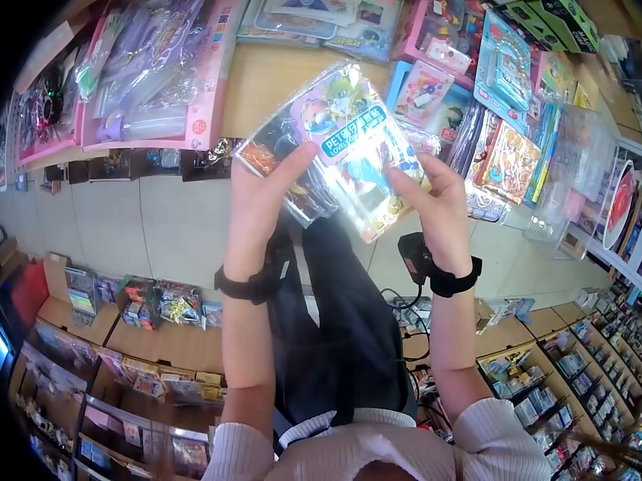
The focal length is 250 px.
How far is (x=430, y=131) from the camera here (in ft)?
0.96

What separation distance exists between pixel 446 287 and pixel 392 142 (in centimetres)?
16.4

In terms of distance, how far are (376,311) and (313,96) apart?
1.597 feet

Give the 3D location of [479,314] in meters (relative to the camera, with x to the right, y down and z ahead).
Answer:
(1.045, 0.497, 1.355)

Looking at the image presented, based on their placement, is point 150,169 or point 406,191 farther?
point 150,169

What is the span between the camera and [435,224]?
0.21 m

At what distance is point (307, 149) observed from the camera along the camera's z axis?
184 millimetres

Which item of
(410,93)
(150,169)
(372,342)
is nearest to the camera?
(410,93)

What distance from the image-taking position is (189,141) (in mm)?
229

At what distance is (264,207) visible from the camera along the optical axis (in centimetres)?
18.8

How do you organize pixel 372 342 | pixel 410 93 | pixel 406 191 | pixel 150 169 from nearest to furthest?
pixel 406 191
pixel 410 93
pixel 372 342
pixel 150 169

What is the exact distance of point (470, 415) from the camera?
20.0 cm

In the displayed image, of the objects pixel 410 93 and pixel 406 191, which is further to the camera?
pixel 410 93

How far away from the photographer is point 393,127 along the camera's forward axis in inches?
7.94

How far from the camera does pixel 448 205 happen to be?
20.6 centimetres

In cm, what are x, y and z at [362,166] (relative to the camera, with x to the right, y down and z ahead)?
(3.6, -6.6, 21.1)

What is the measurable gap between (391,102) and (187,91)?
0.741ft

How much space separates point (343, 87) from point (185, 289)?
1.24 m

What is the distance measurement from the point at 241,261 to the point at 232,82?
21.3 centimetres

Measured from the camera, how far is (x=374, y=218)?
0.23 m

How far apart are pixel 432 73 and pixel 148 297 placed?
1388 millimetres

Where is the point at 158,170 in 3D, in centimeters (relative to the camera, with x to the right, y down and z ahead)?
(-61.9, -26.3, 75.9)
